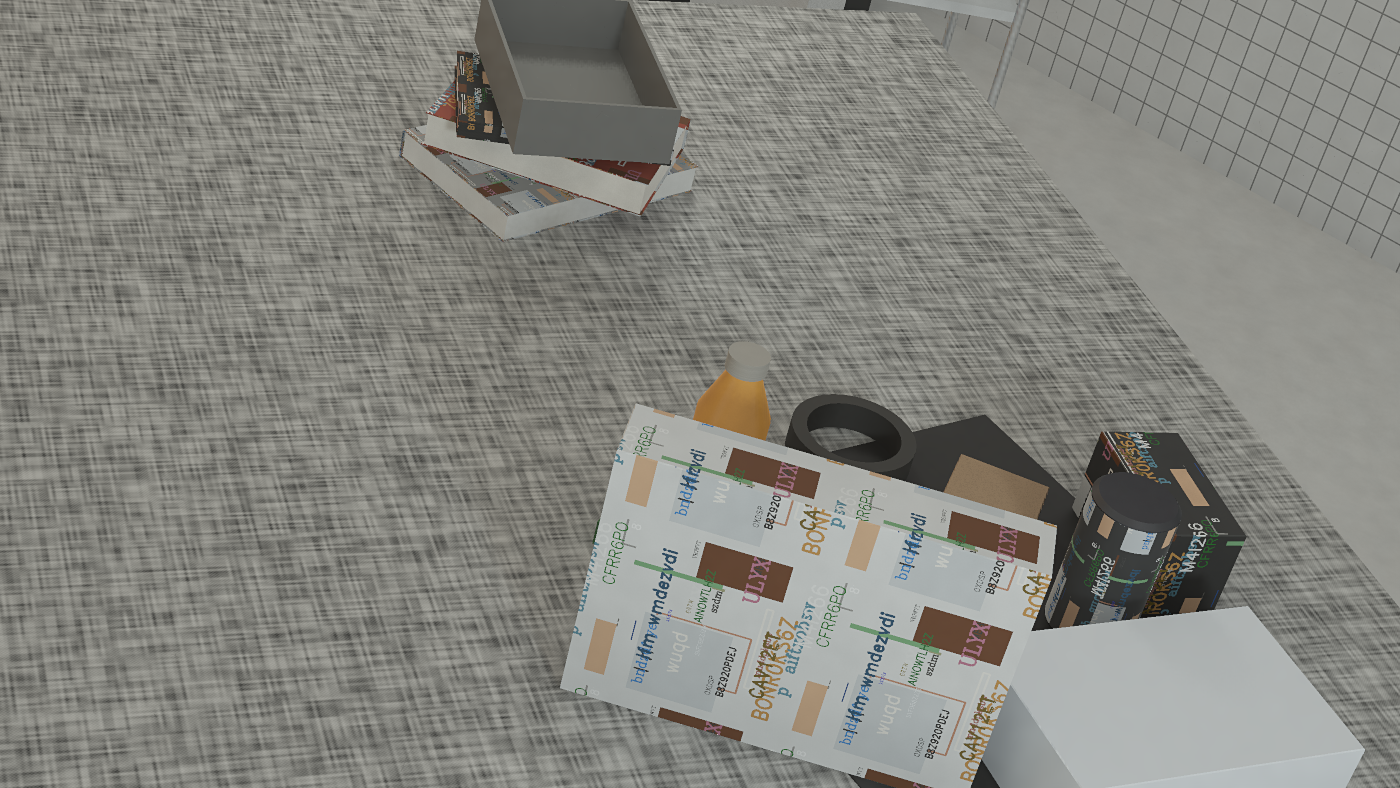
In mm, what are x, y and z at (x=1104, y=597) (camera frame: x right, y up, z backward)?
(288, -145, -1636)

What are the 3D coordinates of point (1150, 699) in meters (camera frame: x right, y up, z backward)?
(0.299, -0.203, -1.528)

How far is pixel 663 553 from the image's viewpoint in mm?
1442

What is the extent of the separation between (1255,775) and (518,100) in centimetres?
82.5

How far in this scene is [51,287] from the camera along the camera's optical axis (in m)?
1.77

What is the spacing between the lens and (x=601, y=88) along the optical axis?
6.741ft

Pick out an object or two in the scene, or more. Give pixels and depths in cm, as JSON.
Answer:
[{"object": "box", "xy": [805, 603], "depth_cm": 144.2}, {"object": "bin", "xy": [577, 69], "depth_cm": 207.5}]

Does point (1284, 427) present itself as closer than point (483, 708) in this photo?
No

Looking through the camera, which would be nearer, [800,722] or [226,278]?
[800,722]

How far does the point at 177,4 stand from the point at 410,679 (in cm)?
93.3

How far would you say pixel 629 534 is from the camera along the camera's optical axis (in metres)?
1.44

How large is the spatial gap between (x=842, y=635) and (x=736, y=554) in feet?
0.28

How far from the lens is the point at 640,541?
144.1cm

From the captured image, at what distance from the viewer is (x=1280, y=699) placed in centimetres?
155.8

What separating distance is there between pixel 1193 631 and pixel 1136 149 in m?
2.63

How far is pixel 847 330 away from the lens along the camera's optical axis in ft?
6.43

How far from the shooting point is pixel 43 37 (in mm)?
2076
